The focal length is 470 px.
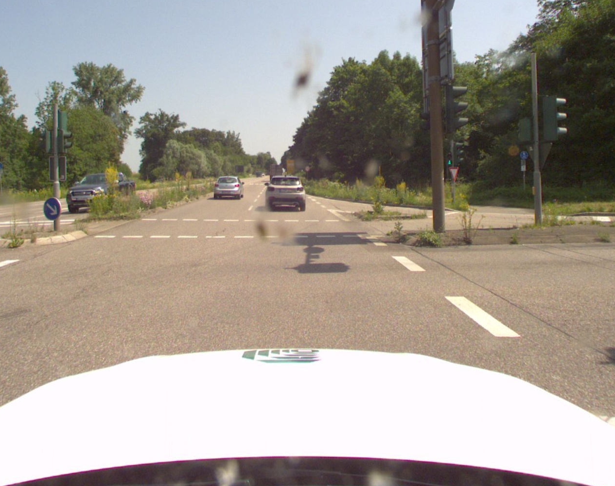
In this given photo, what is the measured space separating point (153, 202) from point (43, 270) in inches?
474

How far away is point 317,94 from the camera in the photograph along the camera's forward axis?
182 ft

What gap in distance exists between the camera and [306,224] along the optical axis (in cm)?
1543

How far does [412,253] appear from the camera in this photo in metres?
9.73

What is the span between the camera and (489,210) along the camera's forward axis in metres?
23.1

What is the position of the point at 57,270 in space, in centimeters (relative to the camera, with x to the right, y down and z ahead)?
(-413, 45, 762)

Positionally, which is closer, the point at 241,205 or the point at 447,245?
the point at 447,245

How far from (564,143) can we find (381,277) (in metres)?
23.8

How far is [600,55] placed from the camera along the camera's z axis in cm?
2501

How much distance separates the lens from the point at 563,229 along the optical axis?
39.3ft

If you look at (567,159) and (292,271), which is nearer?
(292,271)

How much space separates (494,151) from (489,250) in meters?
22.3

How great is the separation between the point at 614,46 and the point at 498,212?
1100 cm

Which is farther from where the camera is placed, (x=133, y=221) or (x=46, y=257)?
(x=133, y=221)

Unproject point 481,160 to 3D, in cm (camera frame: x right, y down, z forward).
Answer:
(1328, -639, 3695)

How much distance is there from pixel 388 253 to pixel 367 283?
2779 millimetres

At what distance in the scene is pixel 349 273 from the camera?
302 inches

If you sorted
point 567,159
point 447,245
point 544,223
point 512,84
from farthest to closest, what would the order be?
point 512,84 → point 567,159 → point 544,223 → point 447,245

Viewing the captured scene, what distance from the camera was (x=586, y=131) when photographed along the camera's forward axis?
24.9m

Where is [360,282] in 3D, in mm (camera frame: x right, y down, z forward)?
(727, 533, 7028)

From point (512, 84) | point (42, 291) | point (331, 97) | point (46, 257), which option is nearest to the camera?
point (42, 291)

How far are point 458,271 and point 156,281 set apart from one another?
4703 mm

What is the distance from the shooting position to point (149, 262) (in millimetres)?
8457
